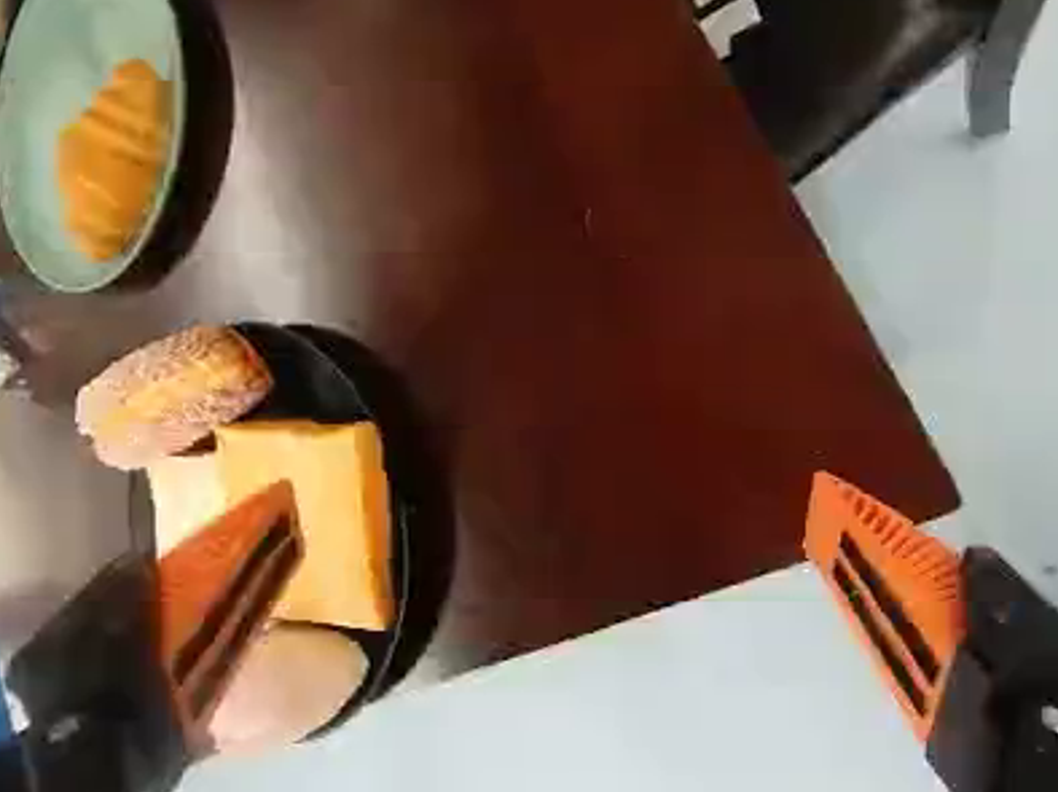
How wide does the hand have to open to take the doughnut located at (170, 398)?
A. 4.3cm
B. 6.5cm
B
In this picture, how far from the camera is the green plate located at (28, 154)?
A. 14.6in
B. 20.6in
B
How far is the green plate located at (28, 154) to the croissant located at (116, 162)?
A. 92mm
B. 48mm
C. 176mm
C
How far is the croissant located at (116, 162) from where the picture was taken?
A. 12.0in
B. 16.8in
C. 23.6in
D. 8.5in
B
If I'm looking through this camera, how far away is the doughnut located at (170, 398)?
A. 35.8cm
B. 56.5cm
A
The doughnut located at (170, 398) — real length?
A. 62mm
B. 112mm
B
